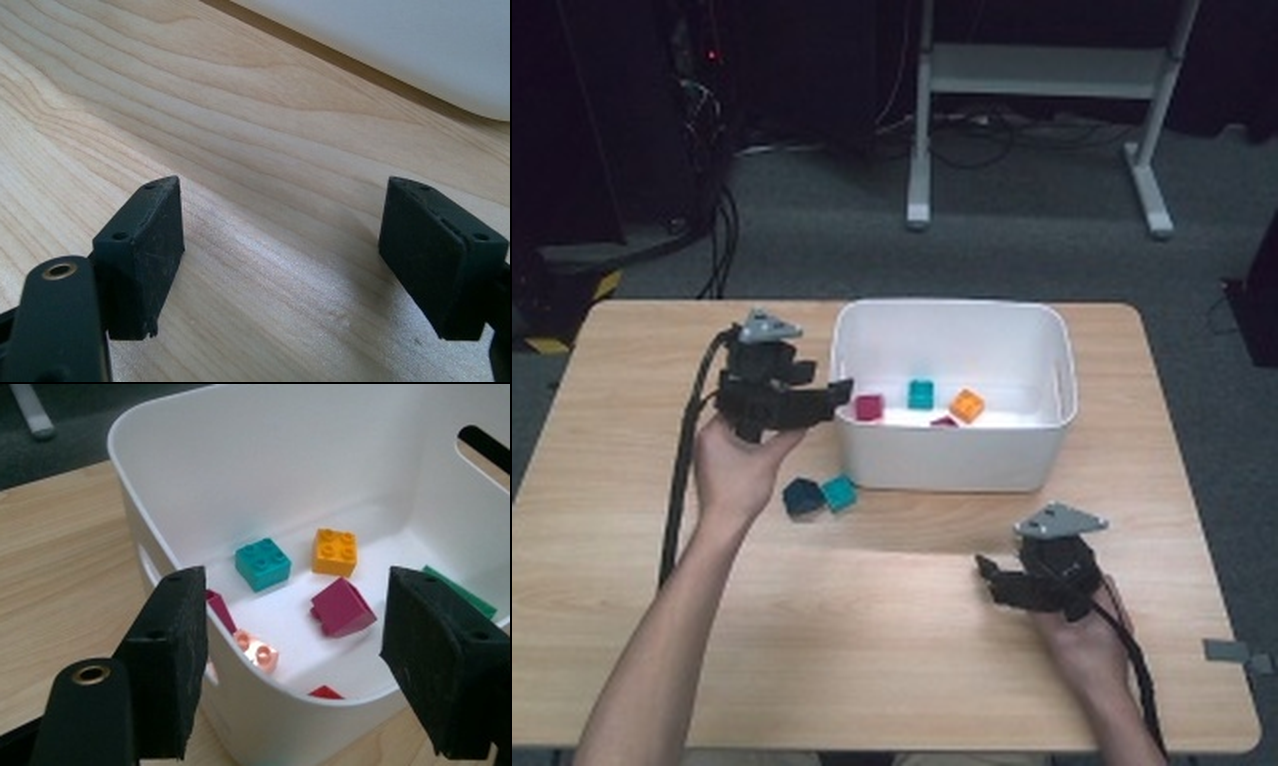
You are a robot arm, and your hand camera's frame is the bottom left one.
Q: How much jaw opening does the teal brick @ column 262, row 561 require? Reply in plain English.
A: The teal brick @ column 262, row 561 measures 3.7 cm across.
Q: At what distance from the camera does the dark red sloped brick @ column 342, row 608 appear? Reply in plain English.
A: Seen from the camera, the dark red sloped brick @ column 342, row 608 lies at a depth of 29.8 cm.
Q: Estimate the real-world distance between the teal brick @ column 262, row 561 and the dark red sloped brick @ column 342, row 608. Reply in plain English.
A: The actual distance between the teal brick @ column 262, row 561 and the dark red sloped brick @ column 342, row 608 is close to 6.8 cm.
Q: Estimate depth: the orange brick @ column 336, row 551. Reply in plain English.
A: From the lens, the orange brick @ column 336, row 551 is about 33.5 cm away.
